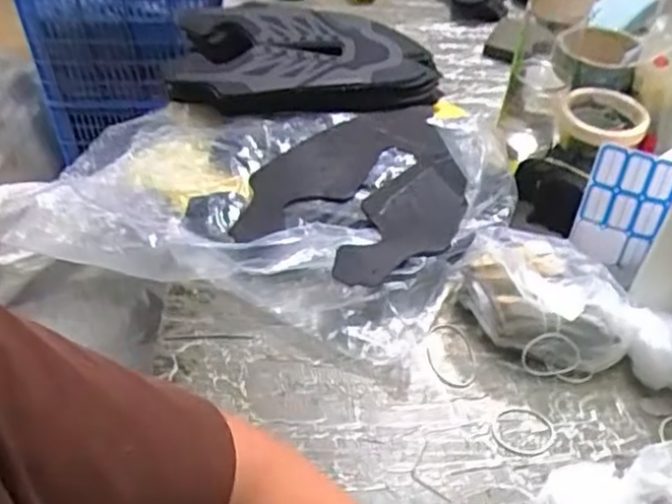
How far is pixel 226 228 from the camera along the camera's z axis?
66.6 centimetres

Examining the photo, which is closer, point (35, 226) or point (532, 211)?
point (35, 226)

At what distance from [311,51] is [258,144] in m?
0.16

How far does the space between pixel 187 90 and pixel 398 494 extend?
519 millimetres

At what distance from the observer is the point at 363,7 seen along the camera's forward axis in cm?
103.9

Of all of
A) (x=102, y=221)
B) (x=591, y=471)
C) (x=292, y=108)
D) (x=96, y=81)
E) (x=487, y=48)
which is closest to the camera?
(x=591, y=471)

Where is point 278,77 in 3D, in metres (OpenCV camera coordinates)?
(-0.064, -0.199, 0.791)

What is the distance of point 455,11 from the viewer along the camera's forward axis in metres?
1.07

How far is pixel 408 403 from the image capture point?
1.802 feet

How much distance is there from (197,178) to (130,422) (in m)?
0.44

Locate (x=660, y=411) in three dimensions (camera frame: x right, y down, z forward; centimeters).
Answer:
(26.7, 13.2, 54.1)

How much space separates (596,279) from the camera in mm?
585

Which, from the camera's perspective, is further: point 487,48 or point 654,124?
point 487,48

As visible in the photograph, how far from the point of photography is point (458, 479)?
19.62 inches

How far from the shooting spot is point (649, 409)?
54.4cm

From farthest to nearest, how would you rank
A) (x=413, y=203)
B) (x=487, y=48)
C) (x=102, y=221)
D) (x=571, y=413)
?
(x=487, y=48), (x=413, y=203), (x=102, y=221), (x=571, y=413)

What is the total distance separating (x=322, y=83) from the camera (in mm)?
792

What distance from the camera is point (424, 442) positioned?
0.52 meters

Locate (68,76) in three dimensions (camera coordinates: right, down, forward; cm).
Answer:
(-59.4, -39.0, 157.9)

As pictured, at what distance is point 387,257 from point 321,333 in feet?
0.30

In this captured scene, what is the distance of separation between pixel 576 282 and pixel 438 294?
0.12 m

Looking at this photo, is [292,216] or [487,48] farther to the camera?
[487,48]

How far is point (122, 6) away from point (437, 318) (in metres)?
1.14
